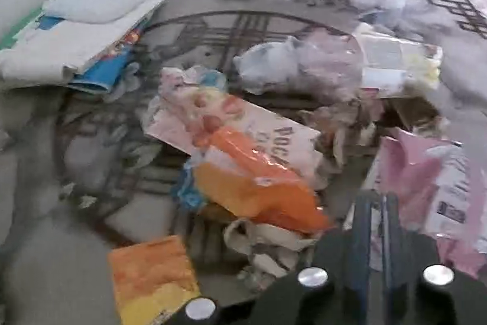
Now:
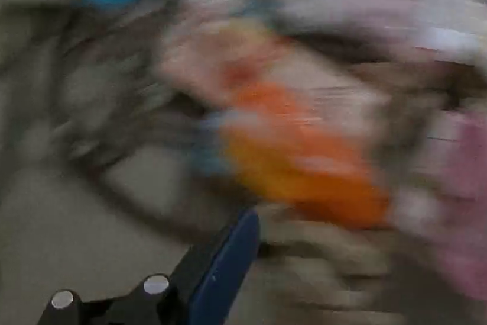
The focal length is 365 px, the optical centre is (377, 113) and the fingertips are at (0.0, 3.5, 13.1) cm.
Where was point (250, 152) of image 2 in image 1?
[215, 182]
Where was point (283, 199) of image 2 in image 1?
[242, 217]
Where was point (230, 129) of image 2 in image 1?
[197, 168]
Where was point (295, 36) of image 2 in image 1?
[257, 96]
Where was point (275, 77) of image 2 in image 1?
[233, 126]
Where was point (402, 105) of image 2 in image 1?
[350, 139]
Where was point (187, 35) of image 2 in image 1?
[163, 103]
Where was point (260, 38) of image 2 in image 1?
[220, 98]
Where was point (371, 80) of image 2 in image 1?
[319, 121]
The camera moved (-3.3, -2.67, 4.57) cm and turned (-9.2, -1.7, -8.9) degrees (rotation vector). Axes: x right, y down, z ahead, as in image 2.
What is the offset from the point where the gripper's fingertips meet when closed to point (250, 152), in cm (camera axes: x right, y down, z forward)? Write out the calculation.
In image 1: (215, 182)
Lens distortion: significant, but it mostly cancels in the depth
With the camera's turn undone = (215, 182) rotated by (9.2, 1.7, 8.9) degrees = (226, 98)
Disparity in y = 98 - 152 = -54 px
Pixels from centre = 98 - 113 = -15 px
Depth = (focal length * move down - pixels from centre * move ahead) / disparity = (365 * (-2.67) - (-15) * 4.57) / (-54) = (-974.55 - (-68.55)) / (-54) = -906 / (-54) = 16.8 cm
Right of the camera ~ -6.1 cm
Down from the camera ~ 1.9 cm
From the fingertips = (right, down, depth) - fingertips = (-6.1, 1.9, 16.8) - (0.0, 3.5, 13.1) = (-6.1, -1.6, 3.7) cm
Is that point where the fingertips would close? no
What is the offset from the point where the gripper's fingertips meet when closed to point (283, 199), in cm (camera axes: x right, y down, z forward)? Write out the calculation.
In image 1: (242, 217)
Lens distortion: significant, but it mostly cancels in the depth
With the camera's turn undone = (242, 217) rotated by (9.2, 1.7, 8.9) degrees = (248, 135)
Disparity in y = 135 - 199 = -64 px
Pixels from centre = 135 - 113 = 22 px
Depth = (focal length * move down - pixels from centre * move ahead) / disparity = (365 * (-2.67) - 22 * 4.57) / (-64) = (-974.55 - 100.54) / (-64) = -1075.09 / (-64) = 16.8 cm
Right of the camera ~ -4.5 cm
Down from the camera ~ 4.2 cm
From the fingertips = (right, down, depth) - fingertips = (-4.5, 4.2, 16.8) - (0.0, 3.5, 13.1) = (-4.5, 0.7, 3.7) cm
Is that point where the fingertips would close? no
